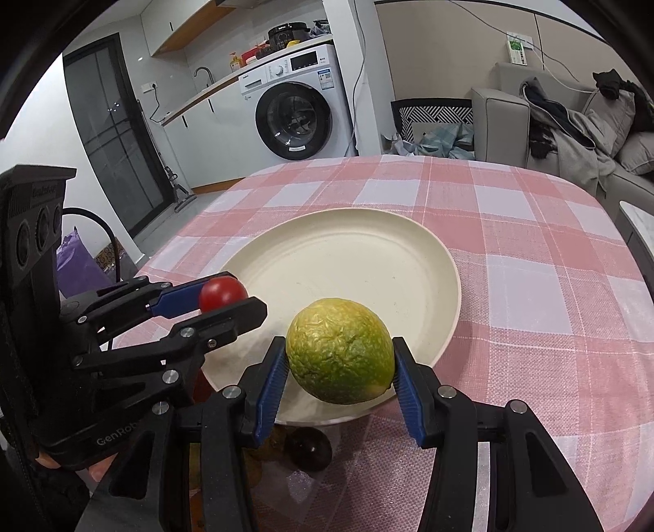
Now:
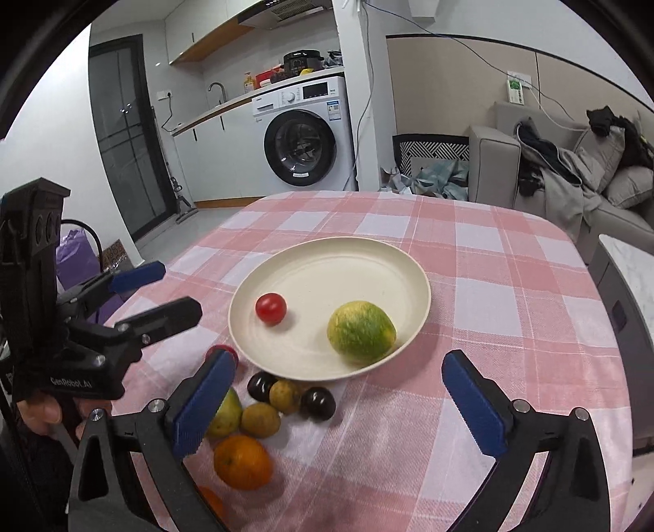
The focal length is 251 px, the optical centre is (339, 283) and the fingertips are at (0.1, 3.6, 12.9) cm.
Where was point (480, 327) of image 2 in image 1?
[522, 324]
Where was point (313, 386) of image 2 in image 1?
[299, 428]
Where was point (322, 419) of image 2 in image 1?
[313, 470]
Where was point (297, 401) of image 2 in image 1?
[279, 447]
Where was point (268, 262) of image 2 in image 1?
[248, 247]
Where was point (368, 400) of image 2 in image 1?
[378, 440]
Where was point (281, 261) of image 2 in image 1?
[265, 244]
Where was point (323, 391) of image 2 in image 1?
[313, 435]
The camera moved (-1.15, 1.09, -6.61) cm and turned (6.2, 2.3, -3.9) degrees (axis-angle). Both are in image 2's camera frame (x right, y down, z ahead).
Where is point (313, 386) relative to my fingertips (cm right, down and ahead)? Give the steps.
In image 1: (299, 428)
Lens distortion: too large to triangulate
Depth ≈ 18.2 cm
Right of the camera ≈ -2.0 cm
Down from the camera ≈ 7.9 cm
Offset = (right, down, depth) - fingertips = (-2.0, 7.9, 18.2) - (0.1, 3.6, 12.9) = (-2.1, 4.3, 5.3) cm
Would closing now pinch that exact spot? no
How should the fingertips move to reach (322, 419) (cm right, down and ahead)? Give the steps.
In image 1: (313, 470)
Lens distortion: too large to triangulate
Depth ≈ 15.9 cm
Right of the camera ≈ -1.2 cm
Down from the camera ≈ 9.6 cm
Offset = (right, down, depth) - fingertips = (-1.2, 9.6, 15.9) - (0.1, 3.6, 12.9) = (-1.3, 6.0, 3.0) cm
Would closing now pinch that exact spot? no
